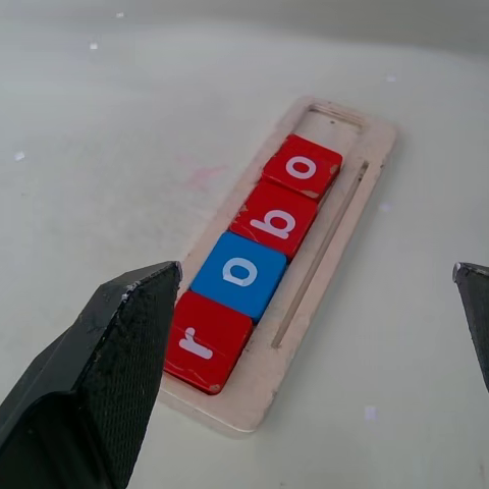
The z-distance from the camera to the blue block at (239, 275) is 17cm.
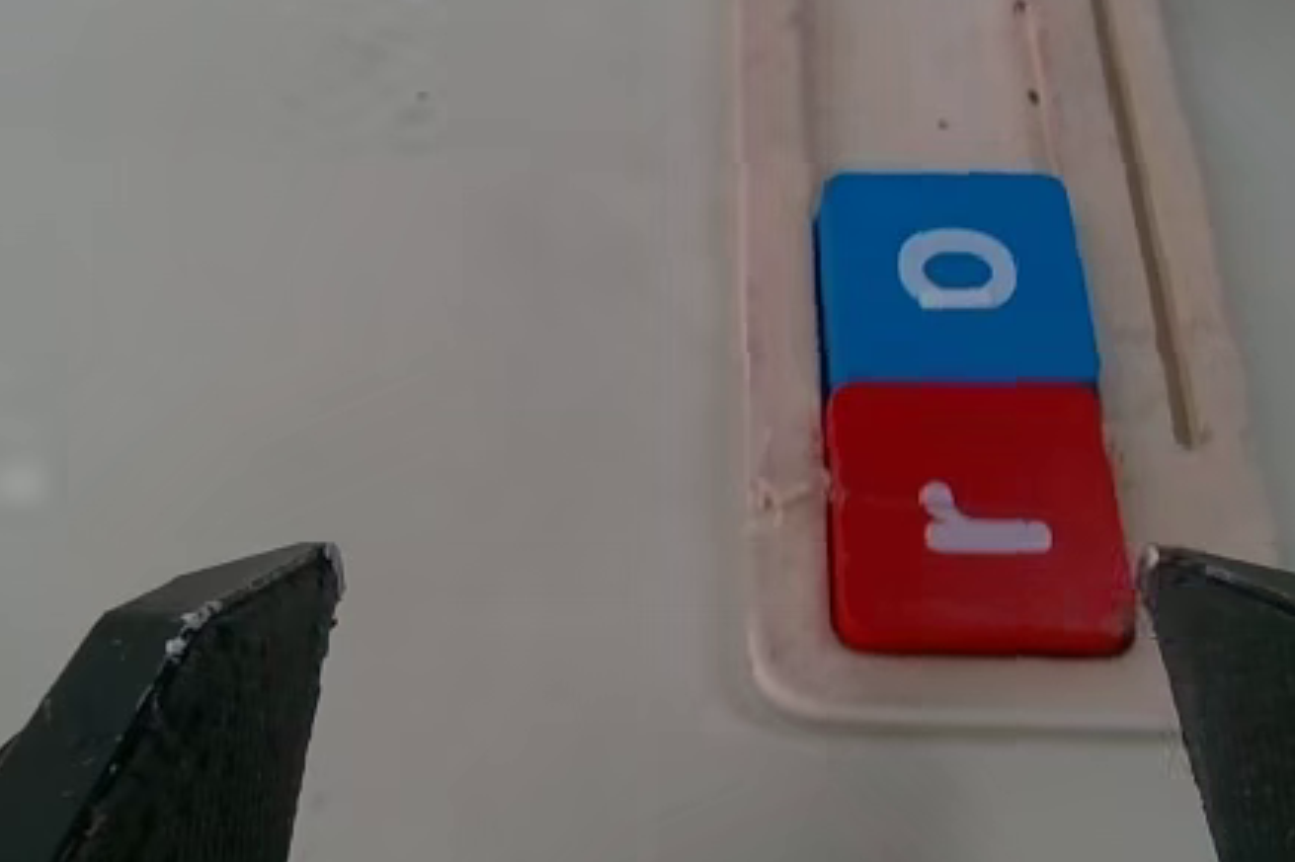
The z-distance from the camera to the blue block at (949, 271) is 14cm.
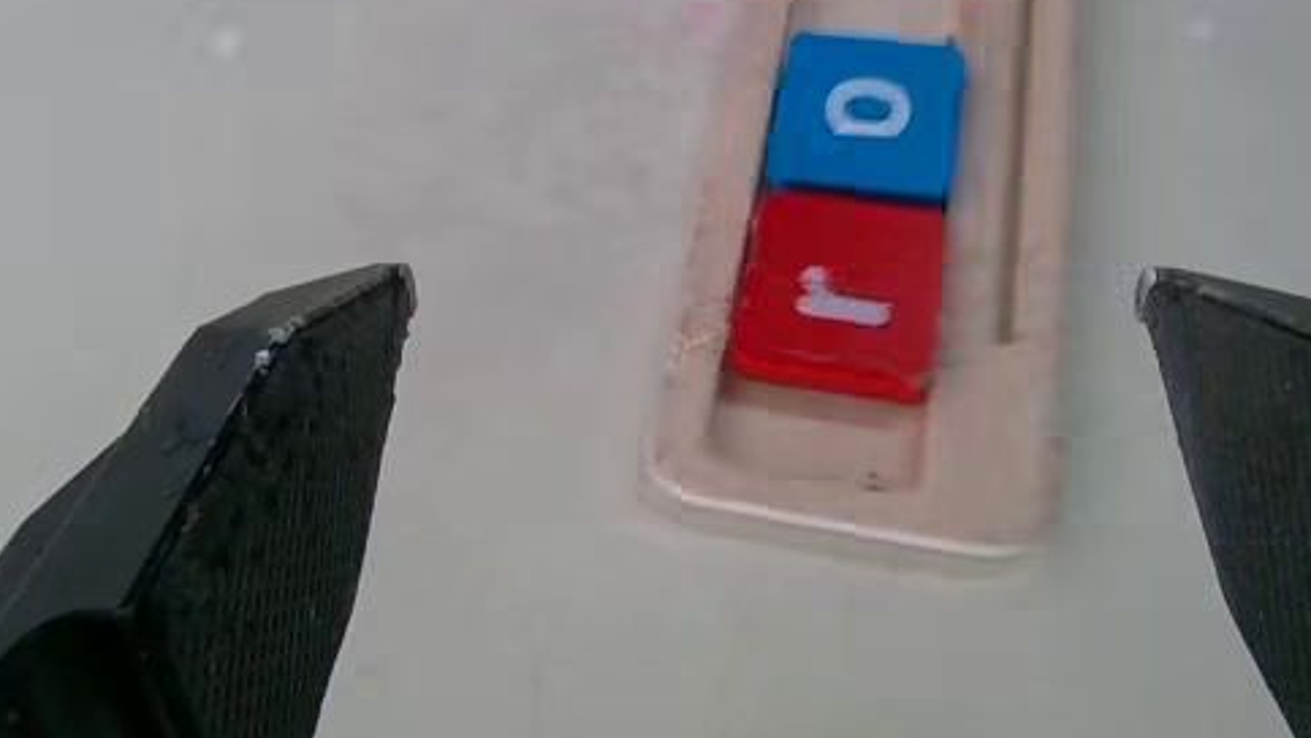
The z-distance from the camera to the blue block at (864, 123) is 18cm.
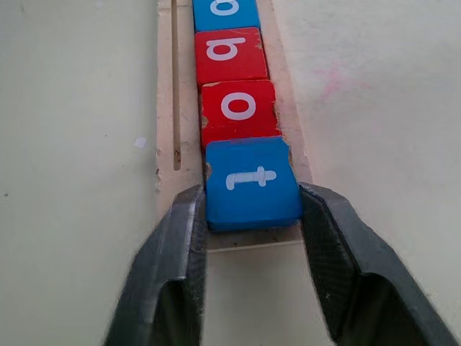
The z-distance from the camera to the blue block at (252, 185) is 9cm.
